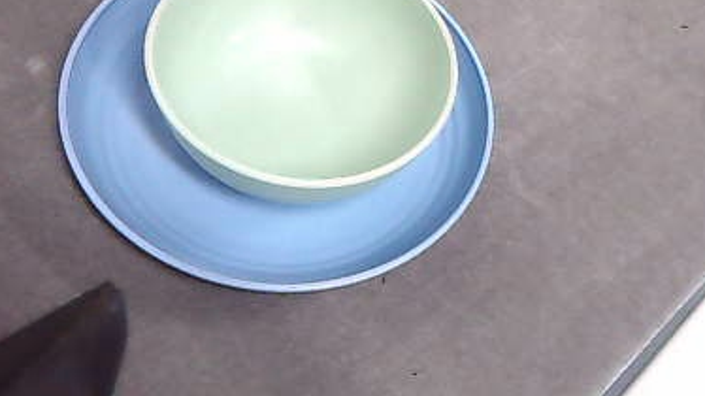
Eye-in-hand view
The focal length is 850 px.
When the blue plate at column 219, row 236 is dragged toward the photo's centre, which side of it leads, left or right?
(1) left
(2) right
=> (2) right
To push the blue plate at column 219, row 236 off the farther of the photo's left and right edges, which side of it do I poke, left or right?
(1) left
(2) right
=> (1) left
